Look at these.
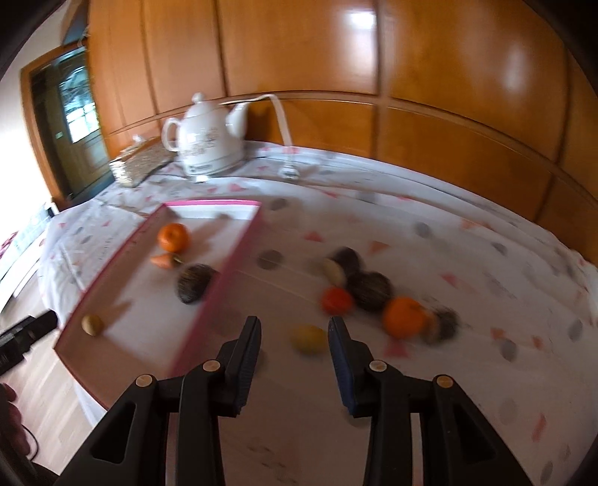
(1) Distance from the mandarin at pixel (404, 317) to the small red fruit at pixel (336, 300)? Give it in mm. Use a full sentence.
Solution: The Euclidean distance from the small red fruit at pixel (336, 300) to the mandarin at pixel (404, 317) measures 63 mm.
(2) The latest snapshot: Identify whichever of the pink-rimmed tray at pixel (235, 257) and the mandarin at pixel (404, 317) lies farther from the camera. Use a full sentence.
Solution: From the camera's viewpoint, the farther of the pink-rimmed tray at pixel (235, 257) and the mandarin at pixel (404, 317) is the pink-rimmed tray.
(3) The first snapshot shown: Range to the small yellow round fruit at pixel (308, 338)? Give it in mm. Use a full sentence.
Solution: In camera coordinates, the small yellow round fruit at pixel (308, 338) has a depth of 179 mm.
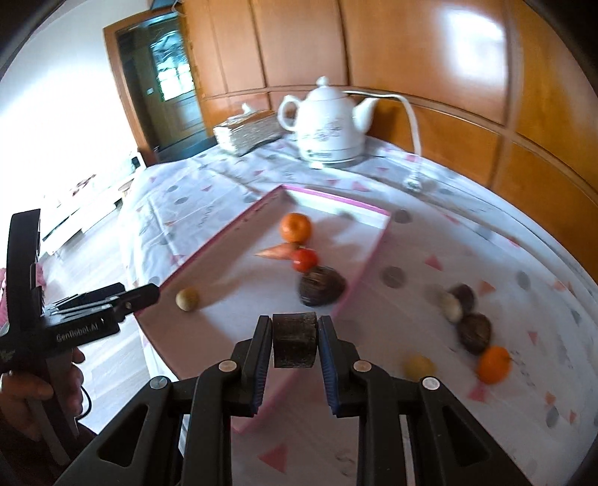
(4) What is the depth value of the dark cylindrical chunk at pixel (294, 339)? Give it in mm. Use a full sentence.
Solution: From the lens, the dark cylindrical chunk at pixel (294, 339) is about 108 mm away.
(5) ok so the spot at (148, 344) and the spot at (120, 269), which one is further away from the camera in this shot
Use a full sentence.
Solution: Of the spot at (148, 344) and the spot at (120, 269), the one farther from the camera is the spot at (120, 269).
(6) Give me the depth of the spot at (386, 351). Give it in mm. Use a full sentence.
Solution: The range from the camera to the spot at (386, 351) is 193 mm.
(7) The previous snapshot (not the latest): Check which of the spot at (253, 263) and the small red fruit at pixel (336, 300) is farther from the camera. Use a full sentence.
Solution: Depth comparison of the spot at (253, 263) and the small red fruit at pixel (336, 300): the farther is the spot at (253, 263).
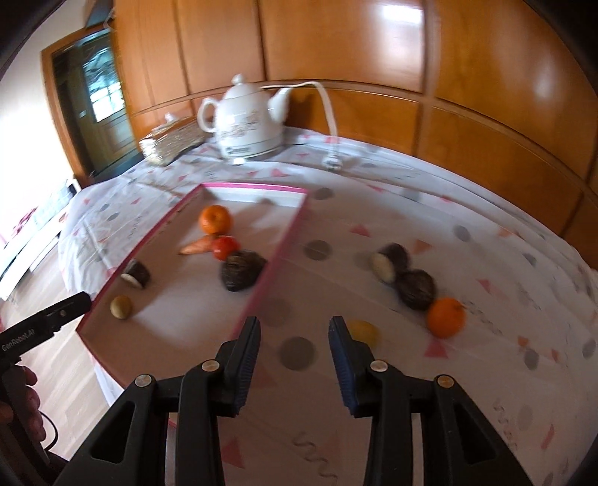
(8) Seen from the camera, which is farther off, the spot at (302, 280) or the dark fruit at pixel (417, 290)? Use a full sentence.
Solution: Between the spot at (302, 280) and the dark fruit at pixel (417, 290), the one lying at greater depth is the spot at (302, 280).
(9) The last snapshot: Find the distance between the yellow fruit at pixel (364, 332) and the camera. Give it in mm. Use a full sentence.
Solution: The camera sees the yellow fruit at pixel (364, 332) at a depth of 174 mm.
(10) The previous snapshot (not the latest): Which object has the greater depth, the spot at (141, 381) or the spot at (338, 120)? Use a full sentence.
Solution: Of the pair the spot at (141, 381) and the spot at (338, 120), the one farther out is the spot at (141, 381).
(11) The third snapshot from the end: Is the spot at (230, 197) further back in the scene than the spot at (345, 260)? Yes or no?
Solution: Yes.
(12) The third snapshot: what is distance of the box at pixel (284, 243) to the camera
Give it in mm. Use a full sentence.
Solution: From where the picture was taken, the box at pixel (284, 243) is about 237 mm away.
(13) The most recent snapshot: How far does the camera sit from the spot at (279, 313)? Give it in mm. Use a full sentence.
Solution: Seen from the camera, the spot at (279, 313) lies at a depth of 210 mm.
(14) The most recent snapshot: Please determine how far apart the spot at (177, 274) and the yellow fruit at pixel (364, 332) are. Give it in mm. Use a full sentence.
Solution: Measured in 3D, the distance from the spot at (177, 274) to the yellow fruit at pixel (364, 332) is 213 mm.
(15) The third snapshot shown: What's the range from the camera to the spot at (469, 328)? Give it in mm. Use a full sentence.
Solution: The z-distance from the camera to the spot at (469, 328) is 183 mm.
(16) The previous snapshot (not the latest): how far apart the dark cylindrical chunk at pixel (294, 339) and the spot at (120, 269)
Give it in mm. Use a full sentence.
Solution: The distance from the dark cylindrical chunk at pixel (294, 339) to the spot at (120, 269) is 1647 mm.
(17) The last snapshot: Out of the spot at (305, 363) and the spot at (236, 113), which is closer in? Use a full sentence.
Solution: For the spot at (305, 363) versus the spot at (236, 113), closer to the camera is the spot at (305, 363).
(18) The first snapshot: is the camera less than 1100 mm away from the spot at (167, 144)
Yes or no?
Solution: Yes.
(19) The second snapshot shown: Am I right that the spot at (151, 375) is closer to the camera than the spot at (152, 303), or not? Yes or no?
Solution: No.
